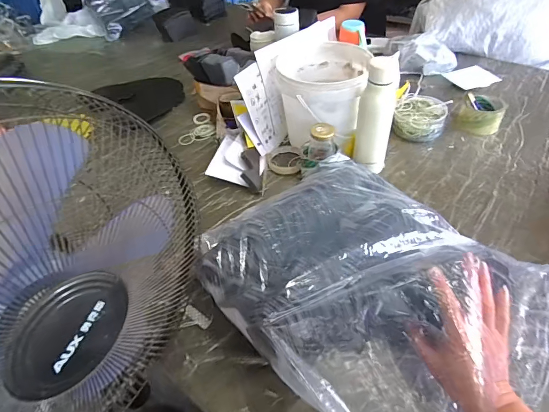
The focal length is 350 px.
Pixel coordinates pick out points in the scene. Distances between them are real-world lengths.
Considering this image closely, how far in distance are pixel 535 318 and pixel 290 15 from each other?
0.78 m

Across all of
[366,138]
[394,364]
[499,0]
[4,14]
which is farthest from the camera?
[4,14]

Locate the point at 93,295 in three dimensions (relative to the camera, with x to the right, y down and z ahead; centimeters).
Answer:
(-16.0, 7.8, 33.5)

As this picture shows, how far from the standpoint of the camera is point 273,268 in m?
0.48

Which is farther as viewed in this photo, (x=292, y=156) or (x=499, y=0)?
(x=499, y=0)

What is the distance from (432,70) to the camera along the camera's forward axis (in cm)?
95.3

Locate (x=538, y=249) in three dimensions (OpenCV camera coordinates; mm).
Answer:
(454, 74, 569)

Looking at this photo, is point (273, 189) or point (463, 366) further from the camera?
point (273, 189)

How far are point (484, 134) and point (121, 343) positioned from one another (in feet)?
2.69

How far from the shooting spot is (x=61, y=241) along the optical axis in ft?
1.26

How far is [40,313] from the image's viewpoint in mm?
301

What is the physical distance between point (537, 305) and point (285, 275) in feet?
1.19

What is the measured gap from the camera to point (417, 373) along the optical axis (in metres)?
0.46

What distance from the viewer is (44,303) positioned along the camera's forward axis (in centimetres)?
30.3

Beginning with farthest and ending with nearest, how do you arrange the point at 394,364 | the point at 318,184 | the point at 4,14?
the point at 4,14 > the point at 318,184 > the point at 394,364

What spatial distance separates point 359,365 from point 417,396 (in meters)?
0.08

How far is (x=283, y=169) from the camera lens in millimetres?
754

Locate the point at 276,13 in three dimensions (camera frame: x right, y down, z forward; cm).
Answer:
(0.7, -47.9, 82.1)

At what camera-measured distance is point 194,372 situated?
1.636 feet

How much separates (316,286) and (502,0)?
3.311 ft

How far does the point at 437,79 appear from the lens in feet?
3.12

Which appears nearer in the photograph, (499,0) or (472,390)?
(472,390)

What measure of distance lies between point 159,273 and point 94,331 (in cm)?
8.4
